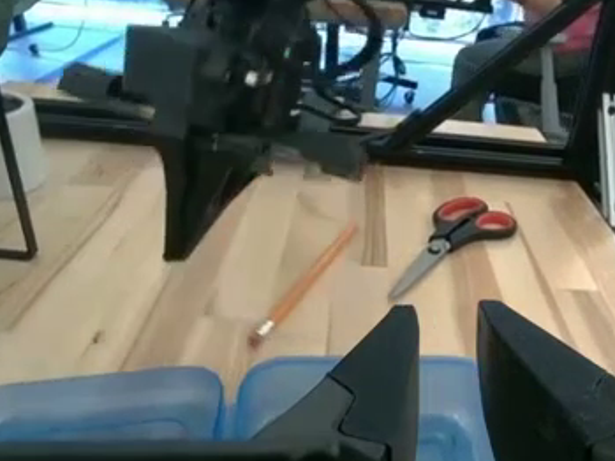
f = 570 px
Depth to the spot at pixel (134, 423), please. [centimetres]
The depth is 31.4 centimetres.
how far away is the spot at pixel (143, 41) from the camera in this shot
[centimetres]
28.6 centimetres from the camera.
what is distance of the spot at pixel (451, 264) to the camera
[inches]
18.8 inches, roughly.
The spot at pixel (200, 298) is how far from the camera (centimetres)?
It's about 43.1 centimetres away.
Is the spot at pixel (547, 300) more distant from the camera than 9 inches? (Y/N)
Y
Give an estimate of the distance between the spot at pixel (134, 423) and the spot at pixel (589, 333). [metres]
Just about 0.312 metres.
